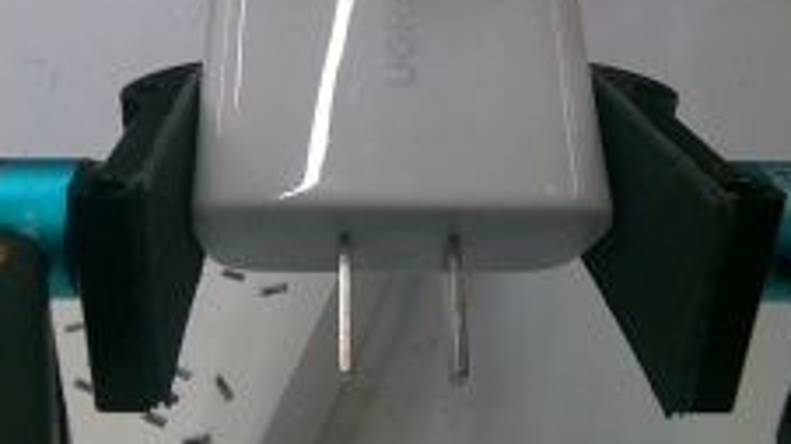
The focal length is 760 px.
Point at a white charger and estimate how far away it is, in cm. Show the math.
Location: (400, 134)
Endpoints: (201, 122), (596, 122)
Size in the image = 596 - 201 = 395 px
Physical size ≈ 4.0 cm
Distance = focal length · physical size / size in the image = 760 · 4.0 / 395 = 7.7 cm
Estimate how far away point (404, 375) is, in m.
0.208
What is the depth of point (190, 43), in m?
0.336
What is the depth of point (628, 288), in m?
0.074
